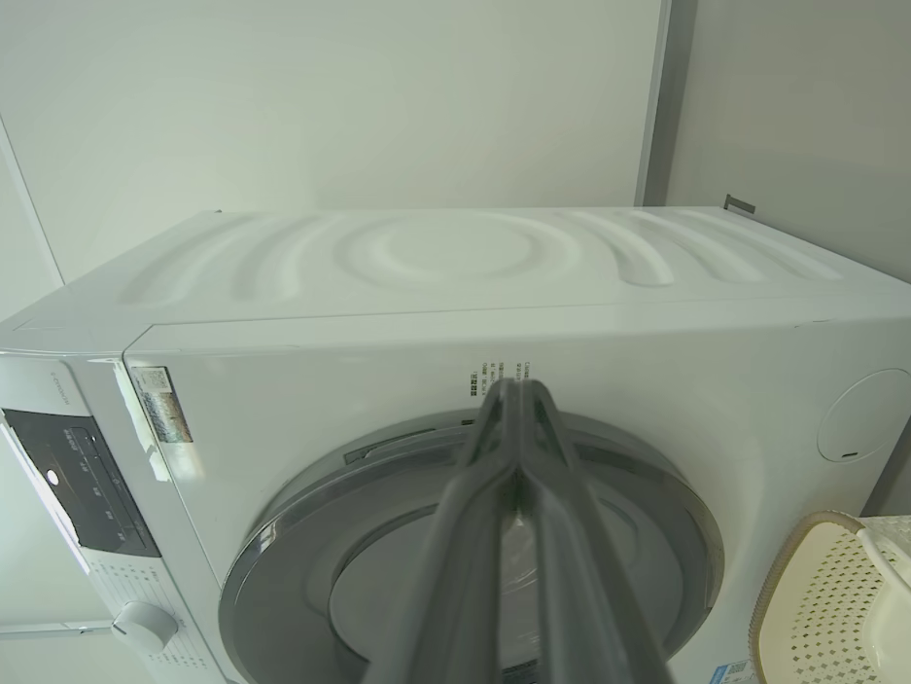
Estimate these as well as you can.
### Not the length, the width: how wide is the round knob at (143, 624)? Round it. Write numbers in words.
Five centimetres

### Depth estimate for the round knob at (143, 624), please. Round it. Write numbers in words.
Thirty-nine centimetres

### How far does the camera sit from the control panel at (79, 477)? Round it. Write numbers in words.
Thirty-three centimetres

